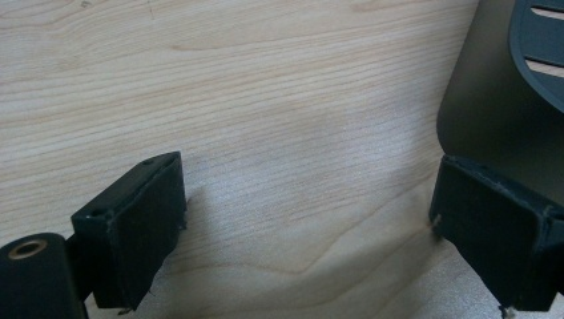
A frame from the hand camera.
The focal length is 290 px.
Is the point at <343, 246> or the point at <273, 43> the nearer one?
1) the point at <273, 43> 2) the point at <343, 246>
2) the point at <343, 246>
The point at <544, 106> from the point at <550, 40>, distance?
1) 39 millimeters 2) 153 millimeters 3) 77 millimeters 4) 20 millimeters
3) 77 millimeters
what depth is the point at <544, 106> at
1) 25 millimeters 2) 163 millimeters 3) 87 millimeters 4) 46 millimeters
3) 87 millimeters
